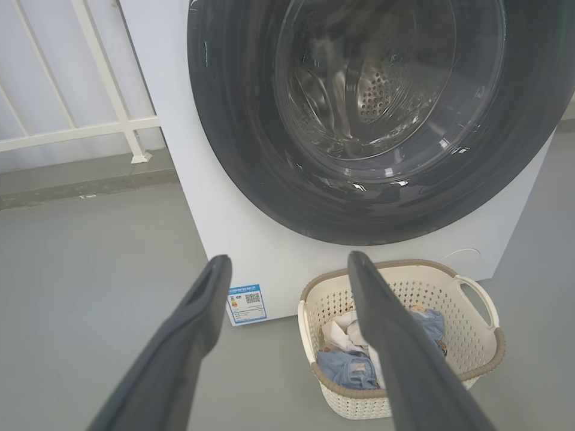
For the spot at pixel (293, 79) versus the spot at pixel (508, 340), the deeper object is the spot at pixel (508, 340).
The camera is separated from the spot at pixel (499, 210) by 19.9 inches.
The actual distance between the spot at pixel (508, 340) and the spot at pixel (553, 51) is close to 18.7 inches.
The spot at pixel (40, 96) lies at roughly 33.8 inches from the camera.
